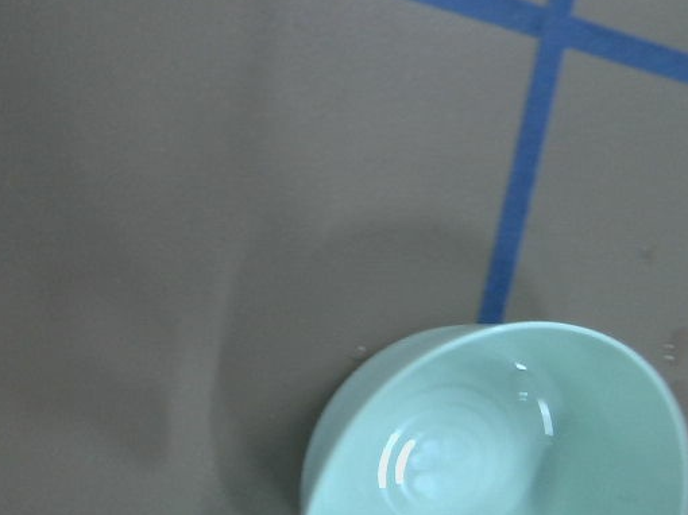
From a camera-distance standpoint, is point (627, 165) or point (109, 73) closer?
point (109, 73)

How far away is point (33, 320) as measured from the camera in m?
0.17

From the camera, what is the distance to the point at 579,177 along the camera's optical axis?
0.21 m

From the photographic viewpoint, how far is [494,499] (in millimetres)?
211

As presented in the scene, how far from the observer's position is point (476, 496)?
209 mm

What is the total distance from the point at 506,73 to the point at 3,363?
0.17m

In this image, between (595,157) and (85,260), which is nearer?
(85,260)

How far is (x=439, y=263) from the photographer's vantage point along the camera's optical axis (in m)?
0.20

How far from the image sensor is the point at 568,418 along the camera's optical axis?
8.21 inches

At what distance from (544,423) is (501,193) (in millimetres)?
79

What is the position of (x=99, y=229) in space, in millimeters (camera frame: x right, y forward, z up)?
(-67, 169, 8)

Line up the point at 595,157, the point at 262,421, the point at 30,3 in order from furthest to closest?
the point at 595,157, the point at 262,421, the point at 30,3

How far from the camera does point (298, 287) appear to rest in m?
0.19

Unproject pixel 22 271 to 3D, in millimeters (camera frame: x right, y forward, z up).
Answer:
(-86, 165, -4)

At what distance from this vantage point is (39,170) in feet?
0.54

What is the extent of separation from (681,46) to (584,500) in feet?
0.51

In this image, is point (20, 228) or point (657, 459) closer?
point (20, 228)

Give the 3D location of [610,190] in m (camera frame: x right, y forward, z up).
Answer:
(0.090, 0.212, 0.022)

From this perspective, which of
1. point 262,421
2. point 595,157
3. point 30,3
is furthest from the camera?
point 595,157

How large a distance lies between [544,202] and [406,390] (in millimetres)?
76

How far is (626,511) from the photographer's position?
0.650 ft

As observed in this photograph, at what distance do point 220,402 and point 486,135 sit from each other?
11.5 centimetres

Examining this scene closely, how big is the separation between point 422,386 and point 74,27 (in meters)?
0.14
